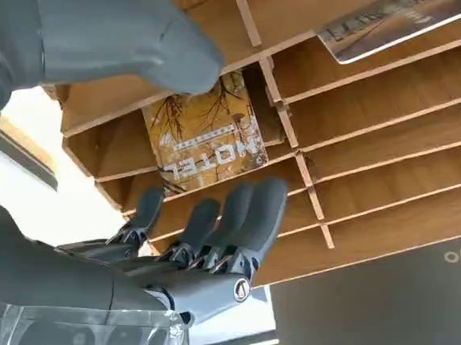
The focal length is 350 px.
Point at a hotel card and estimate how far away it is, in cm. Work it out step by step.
Position in the image: (205, 132)
Opposite edges: (154, 153), (255, 116)
Apparent span = √((255 - 154)² + (153 - 116)²) = 108 px
Physical span ≈ 5.1 cm
Depth = focal length · physical span / apparent span = 350 · 5.1 / 108 = 16.5 cm
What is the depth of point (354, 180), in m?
0.194
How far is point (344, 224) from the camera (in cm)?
21.3
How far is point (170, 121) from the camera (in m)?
0.167
